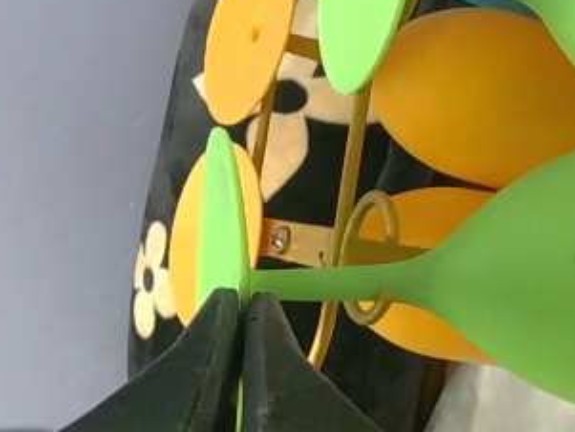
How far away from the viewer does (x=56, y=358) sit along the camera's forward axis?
34.28 inches

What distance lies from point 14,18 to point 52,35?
0.045 m

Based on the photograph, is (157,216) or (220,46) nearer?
(220,46)

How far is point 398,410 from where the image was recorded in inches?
24.50

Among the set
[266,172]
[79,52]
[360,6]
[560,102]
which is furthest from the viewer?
[79,52]

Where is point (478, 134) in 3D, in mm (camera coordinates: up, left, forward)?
(34, -80, 314)

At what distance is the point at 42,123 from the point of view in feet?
2.809

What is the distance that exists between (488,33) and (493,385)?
1.190 feet

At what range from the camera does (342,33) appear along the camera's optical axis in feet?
0.668

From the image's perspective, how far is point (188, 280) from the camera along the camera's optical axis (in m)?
0.294

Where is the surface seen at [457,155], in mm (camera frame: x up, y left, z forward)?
(26, -74, 324)

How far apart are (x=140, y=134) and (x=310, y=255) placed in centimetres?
70.8

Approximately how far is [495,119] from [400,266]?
0.488 ft

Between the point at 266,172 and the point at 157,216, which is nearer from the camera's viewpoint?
the point at 266,172

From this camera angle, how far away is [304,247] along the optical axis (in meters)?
0.235

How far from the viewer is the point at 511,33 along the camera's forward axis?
31.3cm

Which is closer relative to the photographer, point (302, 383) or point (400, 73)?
point (302, 383)

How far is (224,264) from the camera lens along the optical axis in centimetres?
16.7

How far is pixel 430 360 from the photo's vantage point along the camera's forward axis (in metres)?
0.668

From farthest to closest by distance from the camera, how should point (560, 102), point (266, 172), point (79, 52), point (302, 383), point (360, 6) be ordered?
1. point (79, 52)
2. point (266, 172)
3. point (560, 102)
4. point (360, 6)
5. point (302, 383)

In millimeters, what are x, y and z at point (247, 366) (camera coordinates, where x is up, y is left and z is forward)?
(-22, 6, 107)

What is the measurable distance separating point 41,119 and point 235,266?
0.759m

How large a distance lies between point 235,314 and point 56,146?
2.576 ft
